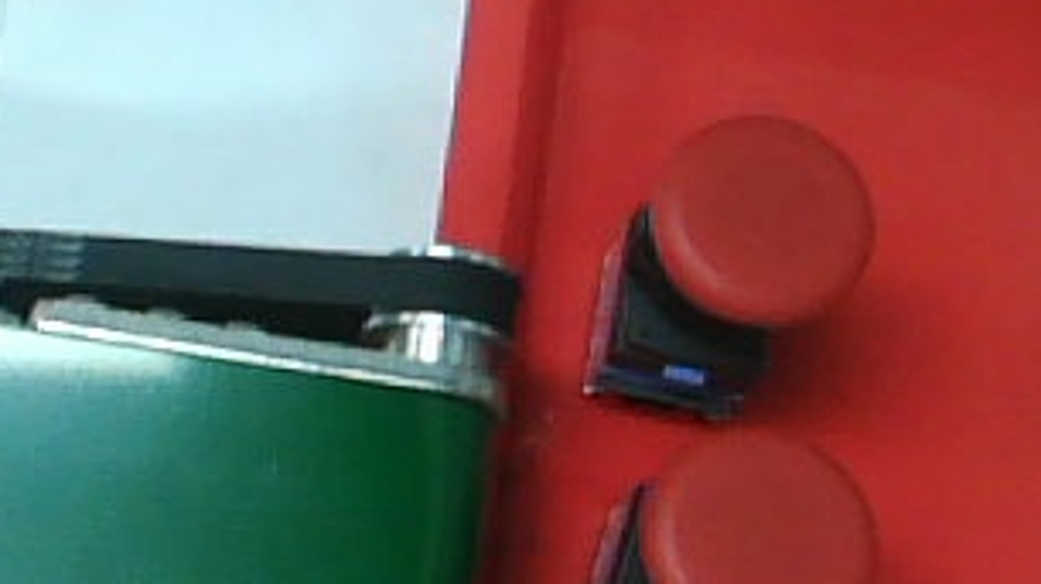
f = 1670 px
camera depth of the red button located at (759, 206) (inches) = 11
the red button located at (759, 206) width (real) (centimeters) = 4
